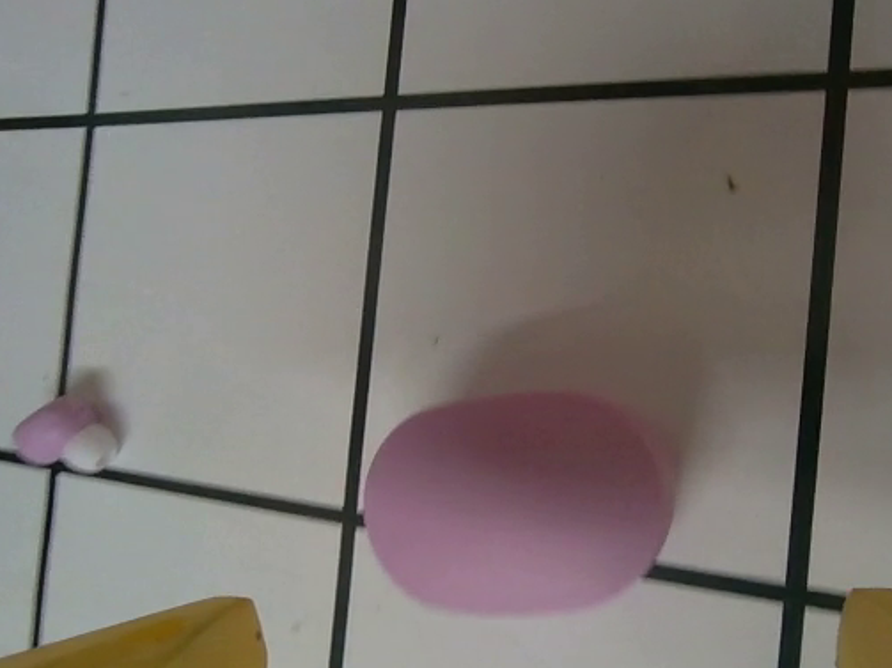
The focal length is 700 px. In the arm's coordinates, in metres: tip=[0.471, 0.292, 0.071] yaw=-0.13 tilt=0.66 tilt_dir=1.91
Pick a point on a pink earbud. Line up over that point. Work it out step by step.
Pink earbud: at (64, 434)
Going straight down, the gripper lands at: (611, 583)
Offset right in the image ≈ -0.149 m
Offset up in the image ≈ 0.031 m
Image right, in the arm's axes = (cos(yaw), sin(yaw)) = (cos(-0.13), sin(-0.13)) = (0.992, -0.130)
Image up, in the arm's axes = (-sin(yaw), cos(yaw)) = (0.130, 0.992)
Move = offset right * image right + offset up * image up = -0.149 * (0.992, -0.130) + 0.031 * (0.130, 0.992) = (-0.144, 0.050) m
Goal = tip + move = (0.471, 0.292) + (-0.144, 0.050) = (0.327, 0.342) m
Distance to move = sqrt((-0.144)^2 + 0.050^2) = 0.152 m
Already lined up (within 0.02 m)? 0.152 >= 0.02, so no
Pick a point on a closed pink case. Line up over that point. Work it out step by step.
Closed pink case: at (513, 504)
Going straight down, the gripper lands at: (611, 583)
Offset right in the image ≈ -0.018 m
Offset up in the image ≈ 0.015 m
Image right, in the arm's axes = (cos(yaw), sin(yaw)) = (cos(-0.13), sin(-0.13)) = (0.992, -0.130)
Image up, in the arm's axes = (-sin(yaw), cos(yaw)) = (0.130, 0.992)
Move = offset right * image right + offset up * image up = -0.018 * (0.992, -0.130) + 0.015 * (0.130, 0.992) = (-0.016, 0.017) m
Goal = tip + move = (0.471, 0.292) + (-0.016, 0.017) = (0.455, 0.309) m
Distance to move = sqrt((-0.016)^2 + 0.017^2) = 0.023 m
Already lined up (within 0.02 m)? 0.023 >= 0.02, so no
